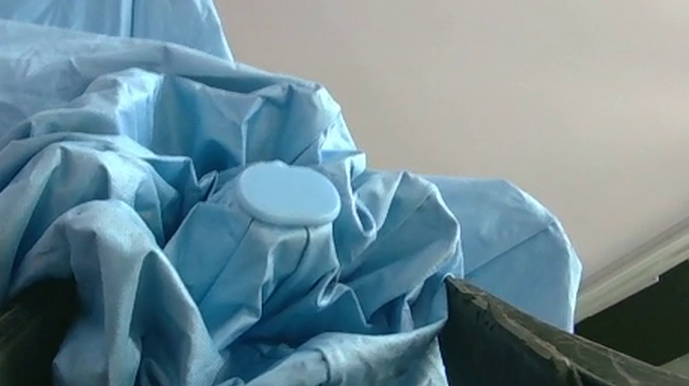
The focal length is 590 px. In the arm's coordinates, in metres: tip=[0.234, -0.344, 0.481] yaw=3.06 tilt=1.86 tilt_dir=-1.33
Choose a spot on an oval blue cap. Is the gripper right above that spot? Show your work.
Oval blue cap: at (279, 194)
Where the gripper would land: (262, 285)
Offset right in the picture ≈ -0.019 m, after correcting for the viewing angle (in raw pixels, the point is right of the landing spot)
Offset up in the picture ≈ -0.011 m, after correcting for the viewing angle (in raw pixels, the point is above the landing spot)
Picture right, in the arm's axes = (cos(yaw), sin(yaw)) = (cos(3.06), sin(3.06)) = (-0.997, 0.082)
Picture up, in the arm's axes = (-sin(yaw), cos(yaw)) = (-0.082, -0.997)
Move = offset right * picture right + offset up * picture up = -0.019 * (-0.997, 0.082) + (-0.011) * (-0.082, -0.997) = (0.020, 0.009) m
Goal = tip + move = (0.234, -0.344) + (0.020, 0.009) = (0.254, -0.335) m
Length of the move = sqrt(0.020^2 + 0.009^2) = 0.022 m
Lined up (within 0.02 m)? 0.022 >= 0.02, so no
